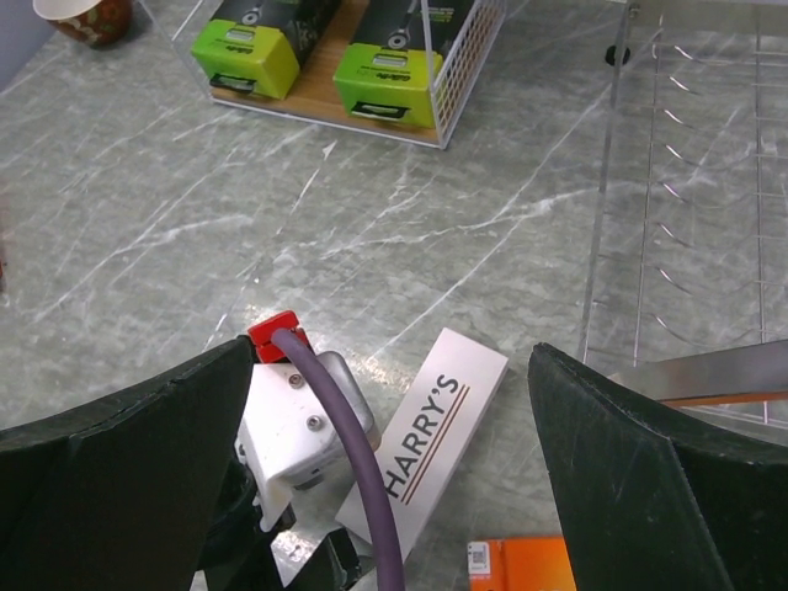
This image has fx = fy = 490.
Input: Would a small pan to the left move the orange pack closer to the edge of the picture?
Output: Yes
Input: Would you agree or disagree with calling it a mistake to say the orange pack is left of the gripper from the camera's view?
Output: Agree
